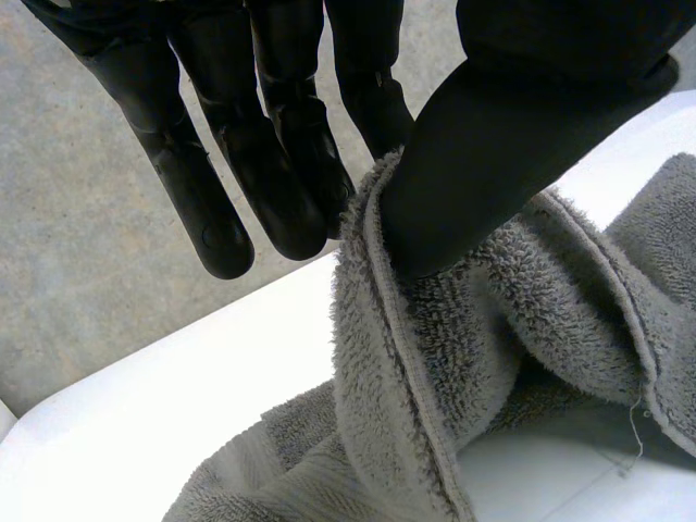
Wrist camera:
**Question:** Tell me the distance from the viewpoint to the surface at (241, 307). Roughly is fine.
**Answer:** ~64 cm

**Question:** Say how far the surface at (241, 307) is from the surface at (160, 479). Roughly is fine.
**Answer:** ~32 cm

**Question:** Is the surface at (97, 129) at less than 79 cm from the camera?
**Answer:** Yes

